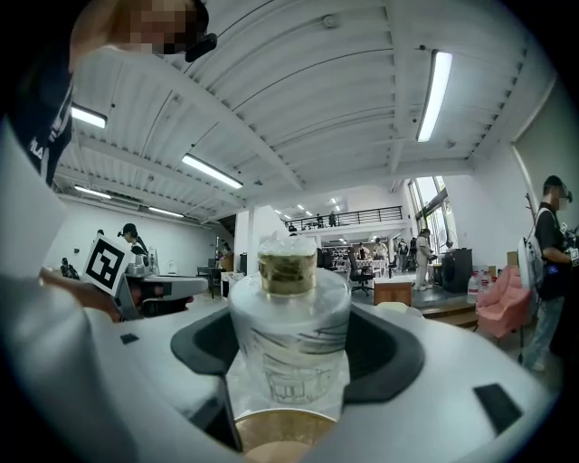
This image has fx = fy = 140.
How much further away from here is the spot at (223,294) than the spot at (387,304) in m? No need to be exact.
The spot at (223,294) is more remote from the camera than the spot at (387,304) by 1.6 meters.
Is the camera closer to the spot at (238,223) than to the spot at (189,188)?
No.
Tell me how far into the scene the spot at (204,143) sits, measured from the camera. Give it in m. No need to be exact.
The picture puts the spot at (204,143) at a depth of 1.7 meters.
Is the spot at (315,149) less than 0.8 meters from the camera?
No.
How far back from the lens is the spot at (353,180) in m? No need to be exact.
The distance between the lens and the spot at (353,180) is 2.6 meters.
